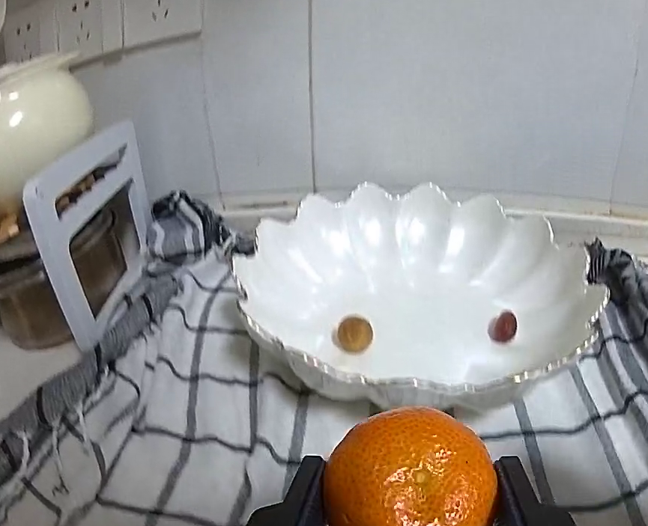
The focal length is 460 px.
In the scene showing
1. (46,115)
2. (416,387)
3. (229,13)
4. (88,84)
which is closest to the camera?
(416,387)

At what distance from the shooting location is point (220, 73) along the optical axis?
0.435 meters

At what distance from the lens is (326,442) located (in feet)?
0.922

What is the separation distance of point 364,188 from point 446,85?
0.133 meters

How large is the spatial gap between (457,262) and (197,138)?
0.988ft

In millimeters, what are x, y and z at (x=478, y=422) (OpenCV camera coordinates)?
(103, 107, 284)

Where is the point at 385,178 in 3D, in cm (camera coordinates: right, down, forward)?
(6.3, -9.1, 48.3)

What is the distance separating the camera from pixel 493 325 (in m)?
0.347

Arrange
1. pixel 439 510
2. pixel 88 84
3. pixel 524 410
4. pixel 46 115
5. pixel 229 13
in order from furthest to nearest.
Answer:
pixel 88 84 → pixel 229 13 → pixel 46 115 → pixel 524 410 → pixel 439 510

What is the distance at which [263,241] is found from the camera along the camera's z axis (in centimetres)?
38.9

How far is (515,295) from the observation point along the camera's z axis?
0.385m

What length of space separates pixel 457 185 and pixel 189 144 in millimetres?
291

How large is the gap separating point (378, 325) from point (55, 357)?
0.310 m

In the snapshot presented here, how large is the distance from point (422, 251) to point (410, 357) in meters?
0.142

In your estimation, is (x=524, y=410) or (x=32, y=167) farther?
(x=32, y=167)

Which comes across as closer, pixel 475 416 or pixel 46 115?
pixel 475 416

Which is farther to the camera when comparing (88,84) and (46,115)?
(88,84)

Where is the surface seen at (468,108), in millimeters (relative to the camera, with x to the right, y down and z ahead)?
(138, -161, 434)

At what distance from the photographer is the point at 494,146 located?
0.451m

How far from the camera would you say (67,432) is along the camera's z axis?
297 millimetres

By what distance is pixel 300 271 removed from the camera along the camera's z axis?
0.405m

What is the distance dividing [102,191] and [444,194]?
0.333m

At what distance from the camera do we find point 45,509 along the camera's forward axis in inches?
9.56
